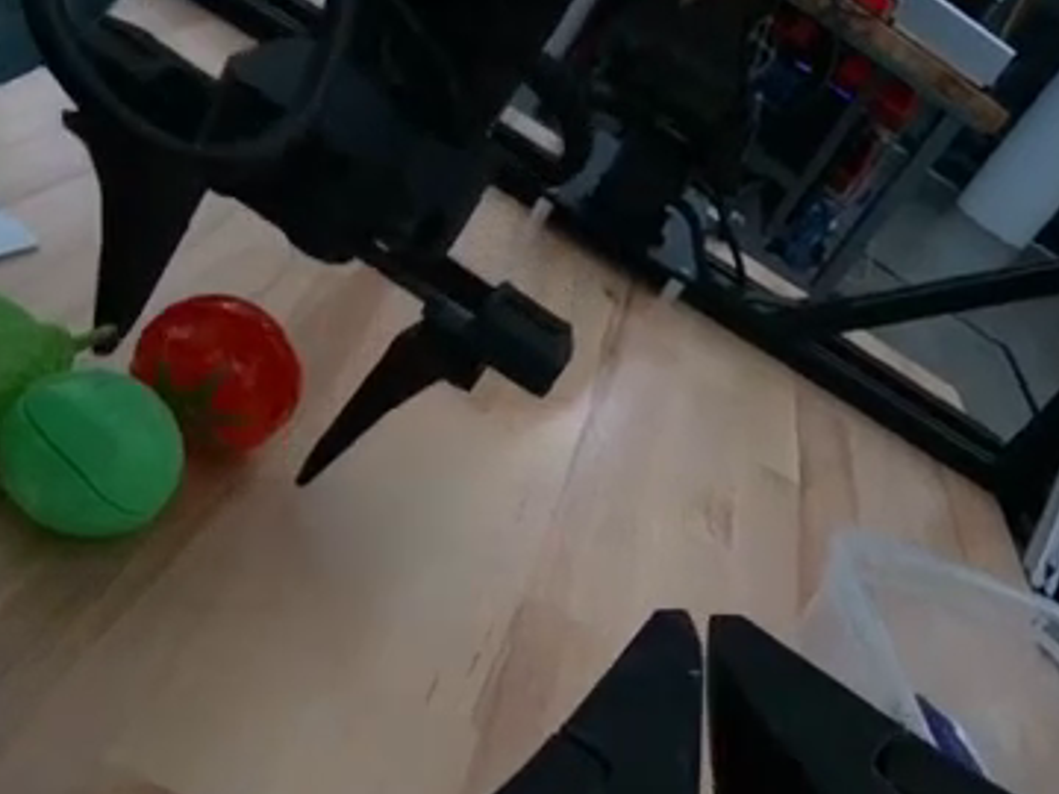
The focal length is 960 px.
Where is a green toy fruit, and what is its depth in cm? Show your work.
Position in the image: (92, 451)
Edge pixels: (91, 372), (91, 536)
Apparent size = 536 - 372 = 164 px
True size: about 4.7 cm
Distance from the camera = focal length * true size / apparent size = 960 * 4.7 / 164 = 27.5 cm
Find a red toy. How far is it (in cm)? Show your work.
Position in the image: (216, 360)
Edge pixels: (171, 308), (275, 433)
Apparent size = sqrt((275 - 171)^2 + (433 - 308)^2) = 163 px
True size: about 5.2 cm
Distance from the camera = focal length * true size / apparent size = 960 * 5.2 / 163 = 30.6 cm
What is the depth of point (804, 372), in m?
0.723
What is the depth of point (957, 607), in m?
0.457
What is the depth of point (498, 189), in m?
0.670
